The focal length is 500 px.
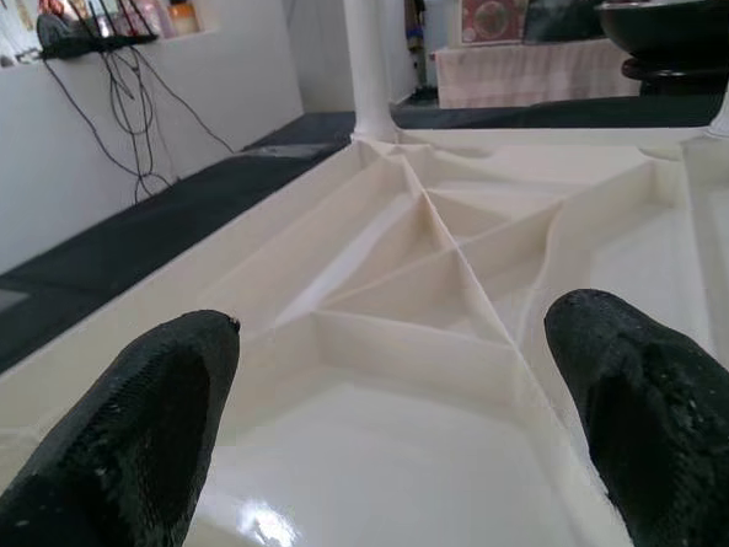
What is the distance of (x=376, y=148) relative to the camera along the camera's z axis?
0.44 metres

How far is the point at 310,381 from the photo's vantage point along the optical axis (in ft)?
0.70

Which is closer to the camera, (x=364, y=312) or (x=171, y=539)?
(x=171, y=539)

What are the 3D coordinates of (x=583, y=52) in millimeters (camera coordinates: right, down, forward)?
(444, -450, 1010)

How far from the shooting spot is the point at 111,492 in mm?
60

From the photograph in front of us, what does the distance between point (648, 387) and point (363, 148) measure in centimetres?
40.8

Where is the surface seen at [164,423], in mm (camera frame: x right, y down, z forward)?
(-28, 21, 69)

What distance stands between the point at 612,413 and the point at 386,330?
0.14 m

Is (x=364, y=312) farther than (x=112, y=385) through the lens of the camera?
Yes

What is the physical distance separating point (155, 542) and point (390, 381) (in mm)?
146

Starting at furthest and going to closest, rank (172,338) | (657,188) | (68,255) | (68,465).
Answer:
(68,255)
(657,188)
(172,338)
(68,465)

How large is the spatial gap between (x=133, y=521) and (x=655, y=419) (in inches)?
2.77

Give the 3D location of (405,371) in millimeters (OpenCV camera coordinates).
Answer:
(16, 41, 208)

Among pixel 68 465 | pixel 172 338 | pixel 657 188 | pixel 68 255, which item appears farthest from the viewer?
pixel 68 255

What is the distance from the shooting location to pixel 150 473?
0.219ft

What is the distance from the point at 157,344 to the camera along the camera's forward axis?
0.08 m

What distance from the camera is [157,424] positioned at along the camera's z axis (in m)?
0.07

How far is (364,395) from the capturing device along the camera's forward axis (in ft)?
0.67

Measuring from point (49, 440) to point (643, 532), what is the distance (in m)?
0.08

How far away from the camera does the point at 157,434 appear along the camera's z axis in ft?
0.22

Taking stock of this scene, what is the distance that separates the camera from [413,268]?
0.798ft

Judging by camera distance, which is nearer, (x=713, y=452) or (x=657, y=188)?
(x=713, y=452)
